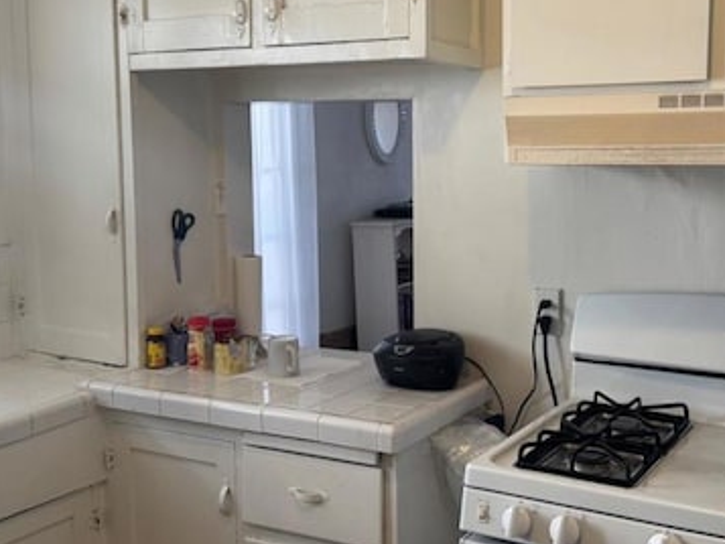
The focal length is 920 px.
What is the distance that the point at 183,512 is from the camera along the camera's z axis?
2.26 meters

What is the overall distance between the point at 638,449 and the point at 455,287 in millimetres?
758

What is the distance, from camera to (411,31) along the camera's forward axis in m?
1.97

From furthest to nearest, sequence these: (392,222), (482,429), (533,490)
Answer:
1. (392,222)
2. (482,429)
3. (533,490)

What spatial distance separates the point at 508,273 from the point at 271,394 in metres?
0.64

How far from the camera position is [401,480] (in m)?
1.95

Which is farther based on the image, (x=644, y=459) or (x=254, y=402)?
(x=254, y=402)

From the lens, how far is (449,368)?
2162 mm

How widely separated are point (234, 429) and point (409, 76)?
0.96 metres

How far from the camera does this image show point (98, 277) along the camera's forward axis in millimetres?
2572

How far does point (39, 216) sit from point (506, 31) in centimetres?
149

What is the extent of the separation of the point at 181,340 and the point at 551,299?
3.26 ft

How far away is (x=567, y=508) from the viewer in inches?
61.3

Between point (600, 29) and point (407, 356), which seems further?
point (407, 356)

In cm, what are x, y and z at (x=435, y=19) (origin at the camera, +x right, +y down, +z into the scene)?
(16, -56, 200)

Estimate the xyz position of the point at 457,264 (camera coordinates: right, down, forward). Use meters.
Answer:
(0.24, -0.02, 2.32)

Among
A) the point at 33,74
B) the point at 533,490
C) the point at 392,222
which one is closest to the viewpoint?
the point at 533,490

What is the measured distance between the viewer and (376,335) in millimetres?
3781

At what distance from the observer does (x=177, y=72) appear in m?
2.56

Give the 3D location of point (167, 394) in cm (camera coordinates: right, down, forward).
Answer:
(-45, 29, 223)

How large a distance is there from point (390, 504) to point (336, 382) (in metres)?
0.42

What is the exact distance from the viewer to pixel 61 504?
2.29m
